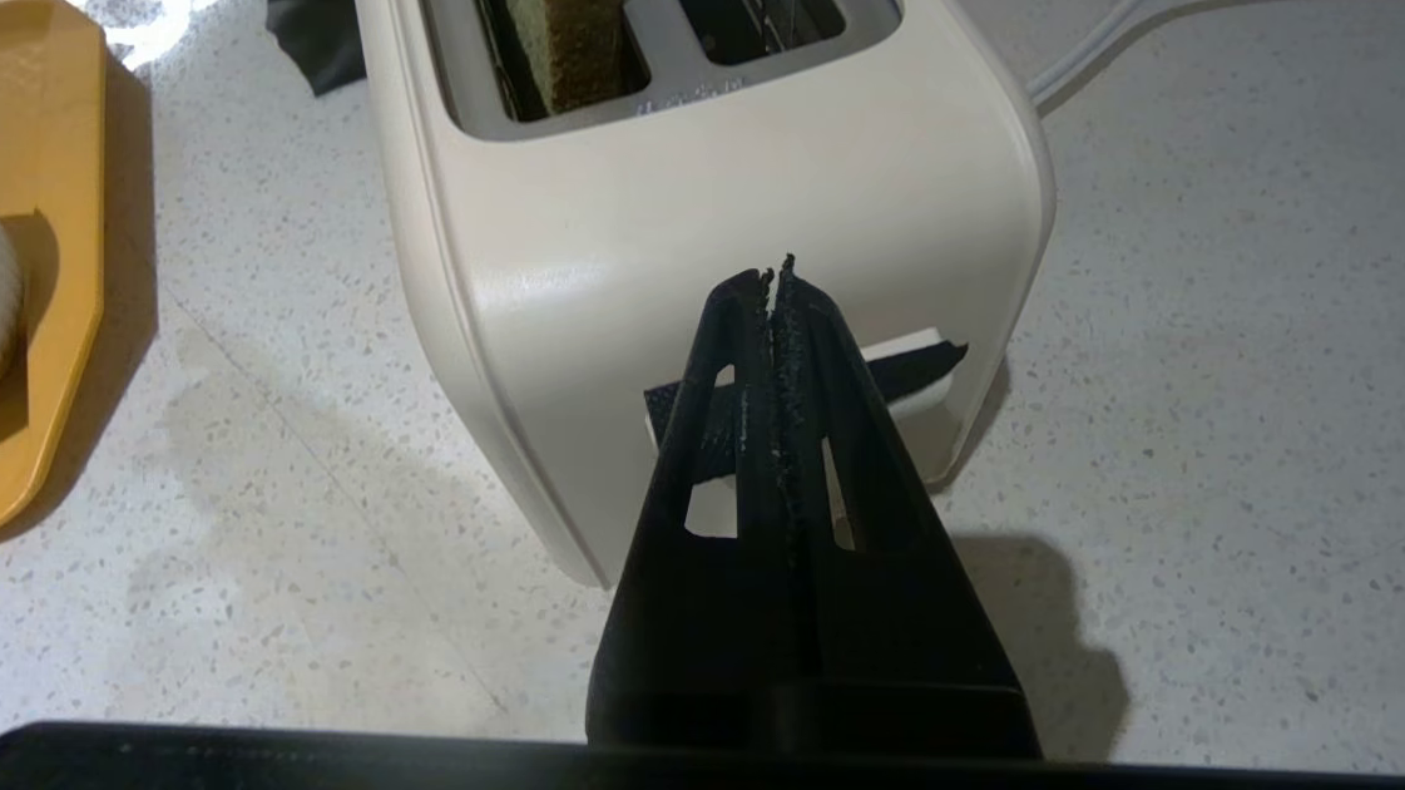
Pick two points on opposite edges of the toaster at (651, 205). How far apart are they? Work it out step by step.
Physical span ≈ 11.9 cm
Edge pixels: (397, 249), (1042, 138)
Span in pixels = √((1042 - 397)² + (249 - 138)²) = 654 px
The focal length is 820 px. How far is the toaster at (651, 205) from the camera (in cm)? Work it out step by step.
Distance = focal length × physical span / span in pixels = 820 × 11.9 / 654 = 14.9 cm
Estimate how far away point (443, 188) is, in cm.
14.5
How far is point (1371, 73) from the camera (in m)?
0.37
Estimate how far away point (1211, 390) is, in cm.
30.1
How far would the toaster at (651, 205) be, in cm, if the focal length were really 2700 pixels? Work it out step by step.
Distance = focal length × physical span / span in pixels = 2700 × 11.9 / 654 = 49.1 cm
